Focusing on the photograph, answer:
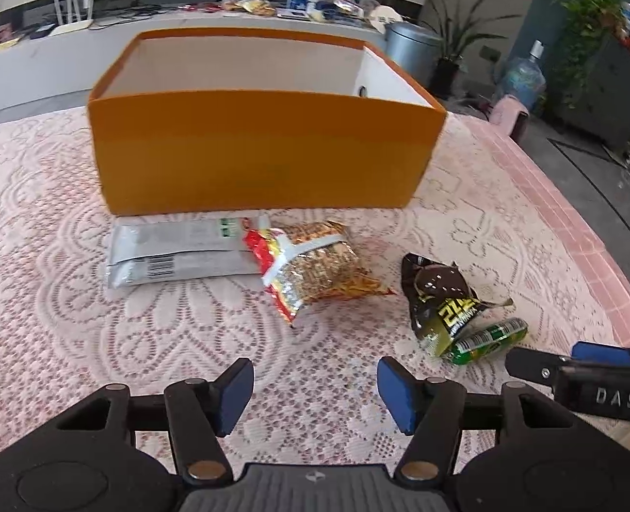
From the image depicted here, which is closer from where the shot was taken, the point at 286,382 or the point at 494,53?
the point at 286,382

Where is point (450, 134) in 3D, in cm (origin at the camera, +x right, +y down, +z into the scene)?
(21.5, -19.6, 52.9)

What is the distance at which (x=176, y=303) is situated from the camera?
9.61 inches

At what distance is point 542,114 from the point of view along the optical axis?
2.273 m

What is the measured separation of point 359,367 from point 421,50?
1570mm

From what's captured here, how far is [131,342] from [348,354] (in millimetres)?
150

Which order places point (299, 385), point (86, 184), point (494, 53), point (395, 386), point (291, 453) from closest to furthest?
point (395, 386) → point (291, 453) → point (299, 385) → point (86, 184) → point (494, 53)

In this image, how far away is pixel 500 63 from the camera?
6.549 ft

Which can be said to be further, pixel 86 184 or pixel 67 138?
pixel 67 138

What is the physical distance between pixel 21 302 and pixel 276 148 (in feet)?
0.783

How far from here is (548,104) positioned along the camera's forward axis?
7.152ft

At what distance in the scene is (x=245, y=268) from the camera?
0.269 meters

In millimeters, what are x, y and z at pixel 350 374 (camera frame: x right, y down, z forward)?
(24, 79, 233)

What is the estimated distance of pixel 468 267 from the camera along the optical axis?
12.93 inches

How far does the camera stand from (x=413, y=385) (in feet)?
0.340

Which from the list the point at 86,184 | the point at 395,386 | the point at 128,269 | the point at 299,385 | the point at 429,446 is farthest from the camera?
the point at 86,184

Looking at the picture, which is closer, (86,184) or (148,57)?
(86,184)

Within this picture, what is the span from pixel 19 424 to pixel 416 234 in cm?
36.7

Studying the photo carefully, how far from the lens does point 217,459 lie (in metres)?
0.061

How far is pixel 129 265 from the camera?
0.244 m

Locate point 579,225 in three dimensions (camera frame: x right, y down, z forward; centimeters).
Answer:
(40.8, -5.5, 45.1)

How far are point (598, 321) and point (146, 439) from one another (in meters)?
0.451

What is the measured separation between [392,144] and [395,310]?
0.140 meters
